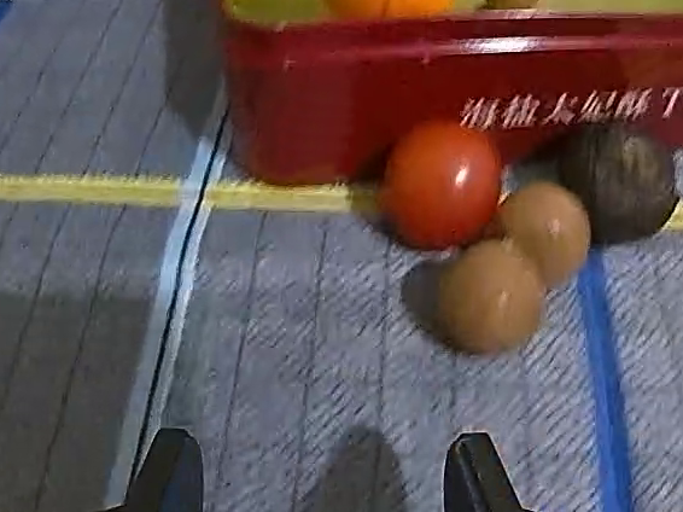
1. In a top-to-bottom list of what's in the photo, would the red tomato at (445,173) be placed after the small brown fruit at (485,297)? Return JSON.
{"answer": "no"}
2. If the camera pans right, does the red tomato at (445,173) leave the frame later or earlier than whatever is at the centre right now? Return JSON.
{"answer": "later"}
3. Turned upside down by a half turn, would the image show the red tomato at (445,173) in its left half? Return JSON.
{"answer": "yes"}
